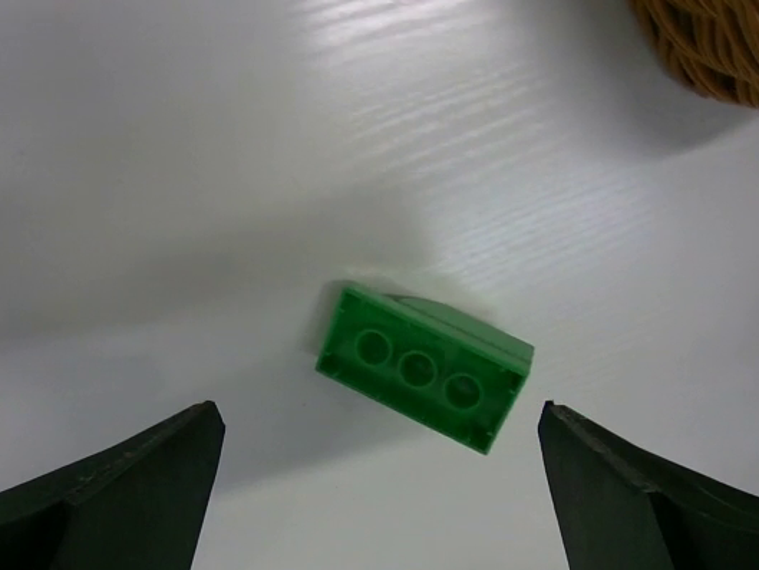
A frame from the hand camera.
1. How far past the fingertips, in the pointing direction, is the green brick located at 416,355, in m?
0.031 metres
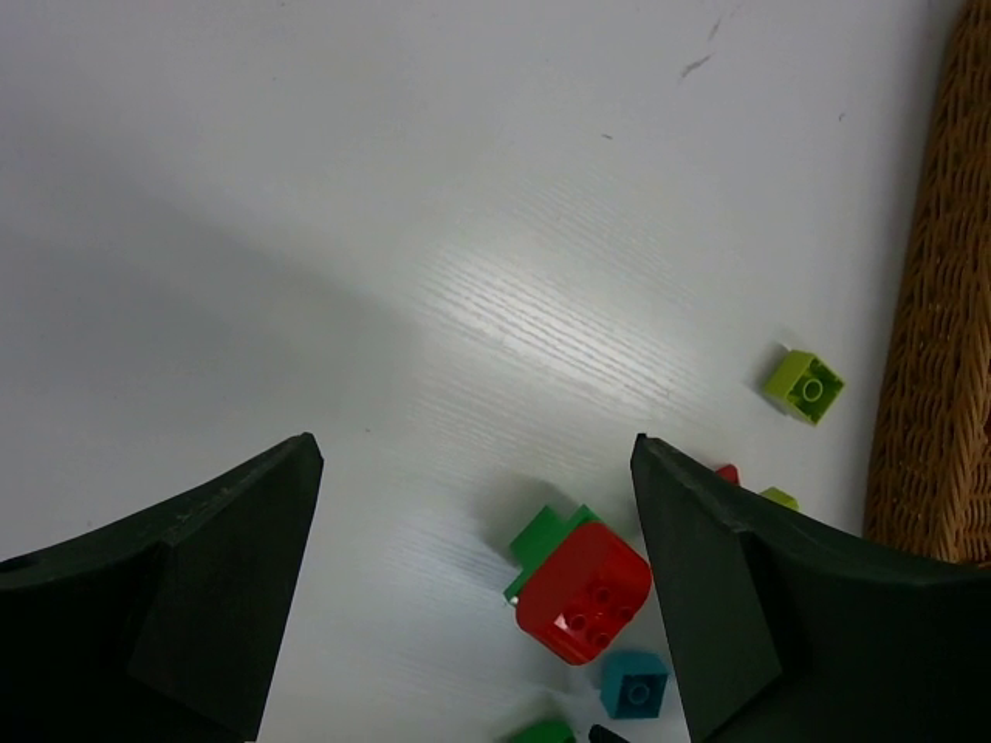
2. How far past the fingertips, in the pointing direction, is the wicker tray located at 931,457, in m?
0.105 metres
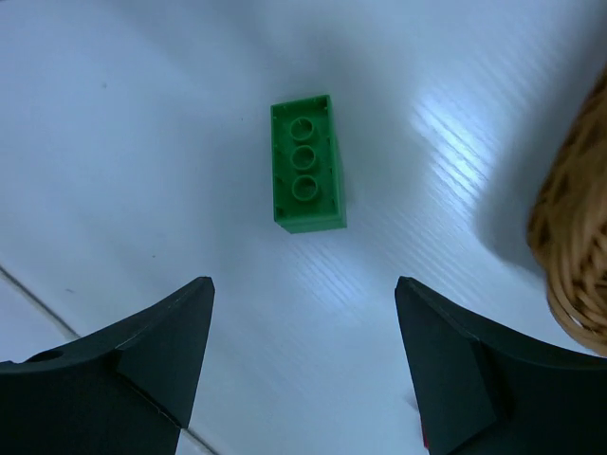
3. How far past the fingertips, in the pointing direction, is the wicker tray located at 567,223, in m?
0.015 metres
